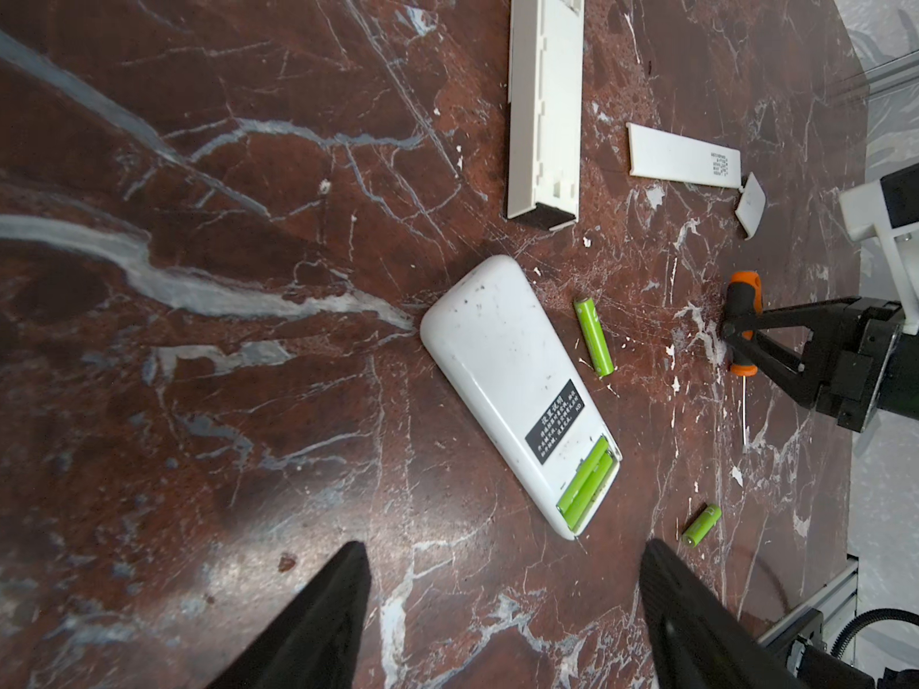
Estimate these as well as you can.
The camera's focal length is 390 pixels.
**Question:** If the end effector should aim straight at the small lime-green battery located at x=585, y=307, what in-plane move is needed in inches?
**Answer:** 1.8 right; 0.4 up

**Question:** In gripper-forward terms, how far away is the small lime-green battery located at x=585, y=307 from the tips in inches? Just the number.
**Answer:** 5.2

